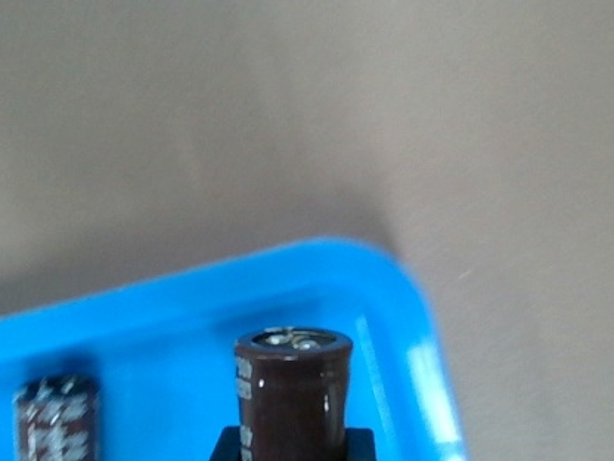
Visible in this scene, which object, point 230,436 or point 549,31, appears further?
point 549,31

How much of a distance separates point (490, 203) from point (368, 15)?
0.269ft

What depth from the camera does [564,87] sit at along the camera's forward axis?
0.208 meters

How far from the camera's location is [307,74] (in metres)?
0.213

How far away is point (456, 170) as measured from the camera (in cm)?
21.3

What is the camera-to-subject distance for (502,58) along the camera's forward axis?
20.8 centimetres

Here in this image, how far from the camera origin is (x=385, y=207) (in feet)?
0.708

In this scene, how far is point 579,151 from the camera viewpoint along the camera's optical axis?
0.687 ft

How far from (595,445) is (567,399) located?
0.076 feet

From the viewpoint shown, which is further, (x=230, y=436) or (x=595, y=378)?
(x=595, y=378)

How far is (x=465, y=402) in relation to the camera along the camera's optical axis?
221mm

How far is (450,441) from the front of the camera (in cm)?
19.0

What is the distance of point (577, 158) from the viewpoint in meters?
0.210

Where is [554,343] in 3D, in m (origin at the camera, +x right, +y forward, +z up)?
(0.097, 0.217, -0.044)

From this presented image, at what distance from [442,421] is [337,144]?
106mm

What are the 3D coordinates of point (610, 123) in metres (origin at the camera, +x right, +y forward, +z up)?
(0.112, 0.208, 0.039)

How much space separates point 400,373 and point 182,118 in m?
0.123

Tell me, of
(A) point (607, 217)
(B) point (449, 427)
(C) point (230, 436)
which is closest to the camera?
(C) point (230, 436)

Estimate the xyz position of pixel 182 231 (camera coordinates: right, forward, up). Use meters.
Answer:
(-0.047, 0.221, -0.001)

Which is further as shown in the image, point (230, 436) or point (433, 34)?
point (433, 34)

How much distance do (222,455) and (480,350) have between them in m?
0.119

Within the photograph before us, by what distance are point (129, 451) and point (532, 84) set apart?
0.210 m

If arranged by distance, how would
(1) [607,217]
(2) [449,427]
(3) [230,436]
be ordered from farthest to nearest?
(1) [607,217] > (2) [449,427] > (3) [230,436]
